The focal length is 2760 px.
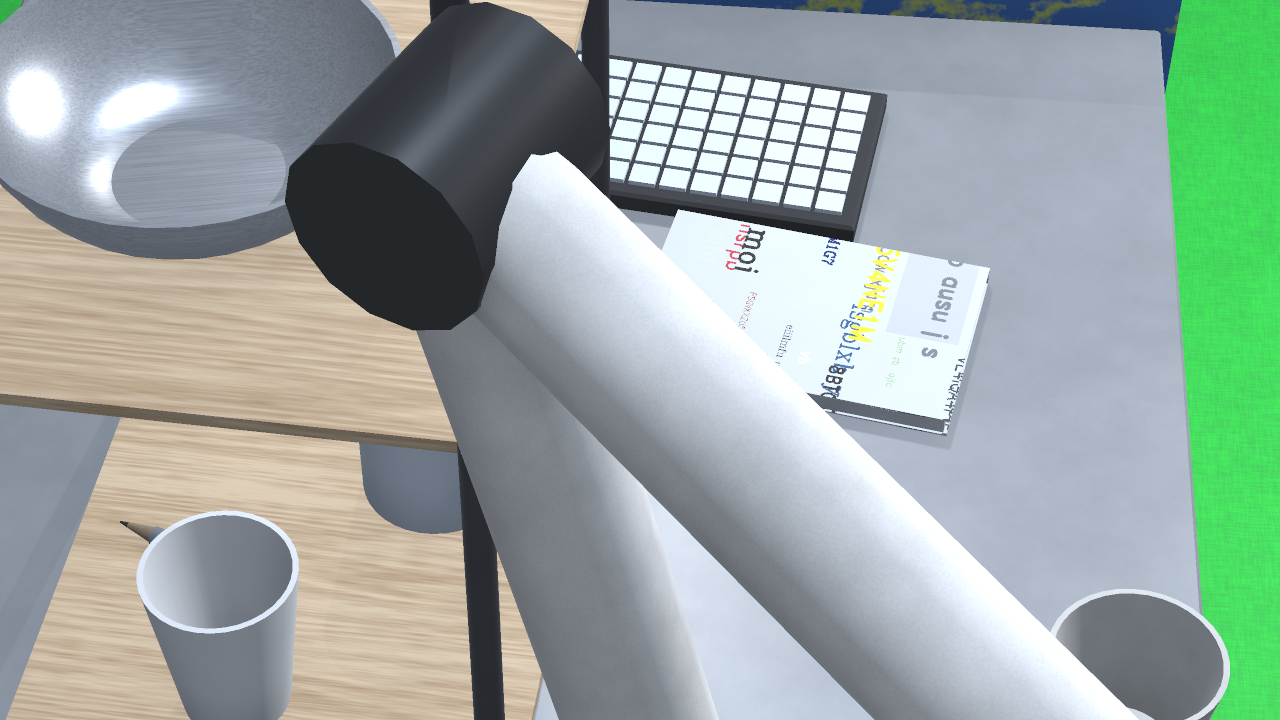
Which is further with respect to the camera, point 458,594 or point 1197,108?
point 1197,108

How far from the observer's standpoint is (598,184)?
1420 mm

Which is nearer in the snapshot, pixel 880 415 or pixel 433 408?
pixel 433 408

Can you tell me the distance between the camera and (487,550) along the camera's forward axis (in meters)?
1.143

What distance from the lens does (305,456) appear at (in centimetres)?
151.4

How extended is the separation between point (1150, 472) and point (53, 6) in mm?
653

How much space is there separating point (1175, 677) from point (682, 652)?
1.388ft

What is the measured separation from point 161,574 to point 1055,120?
67.3 cm

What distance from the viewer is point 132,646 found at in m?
1.419

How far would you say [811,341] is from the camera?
1.571 m

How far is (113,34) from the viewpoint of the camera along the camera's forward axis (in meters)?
1.243

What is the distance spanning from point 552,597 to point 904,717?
0.619 ft

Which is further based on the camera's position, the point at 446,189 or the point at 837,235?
the point at 837,235

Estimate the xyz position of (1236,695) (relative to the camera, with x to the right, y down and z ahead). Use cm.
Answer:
(47.6, 26.8, 219.9)

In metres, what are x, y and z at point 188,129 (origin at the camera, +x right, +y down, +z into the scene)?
(-0.203, -0.103, 1.237)

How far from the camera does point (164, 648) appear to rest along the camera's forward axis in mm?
1335

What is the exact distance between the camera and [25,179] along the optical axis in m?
1.180
